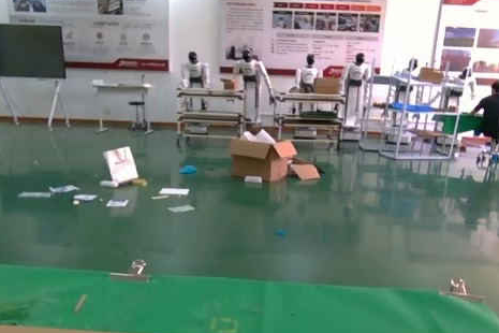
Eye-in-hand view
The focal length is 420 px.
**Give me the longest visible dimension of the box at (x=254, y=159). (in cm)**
58.5 centimetres

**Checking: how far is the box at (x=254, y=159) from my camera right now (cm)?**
427.8 centimetres

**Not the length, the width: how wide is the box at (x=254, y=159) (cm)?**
35.0 centimetres

